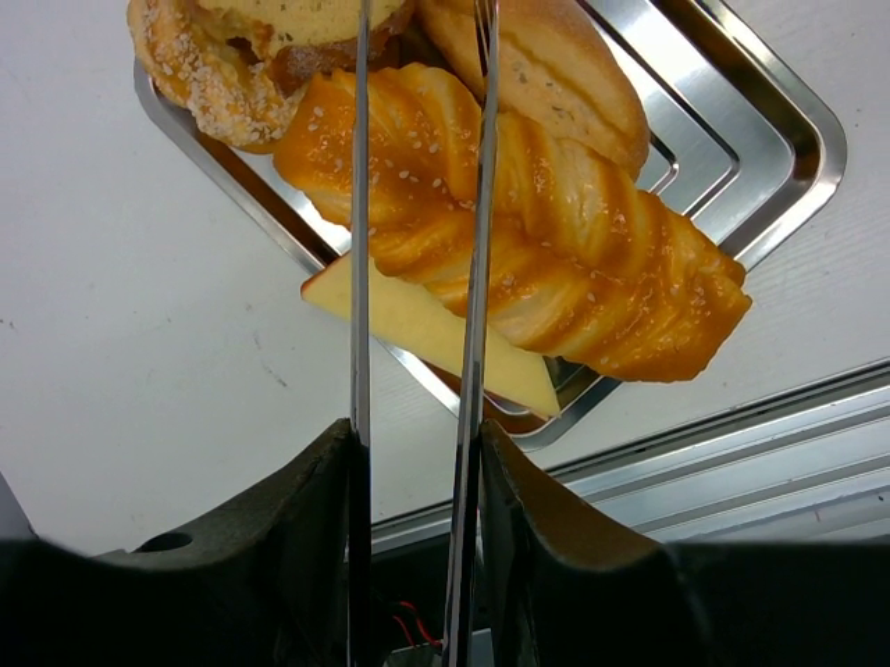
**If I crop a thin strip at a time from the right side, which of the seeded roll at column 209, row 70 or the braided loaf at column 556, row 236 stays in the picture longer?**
the seeded roll

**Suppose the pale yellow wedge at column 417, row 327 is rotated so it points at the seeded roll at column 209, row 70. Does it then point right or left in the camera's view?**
left

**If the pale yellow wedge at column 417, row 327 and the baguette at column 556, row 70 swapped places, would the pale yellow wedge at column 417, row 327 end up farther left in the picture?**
no

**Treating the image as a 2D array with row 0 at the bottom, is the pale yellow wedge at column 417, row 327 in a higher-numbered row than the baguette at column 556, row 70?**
no

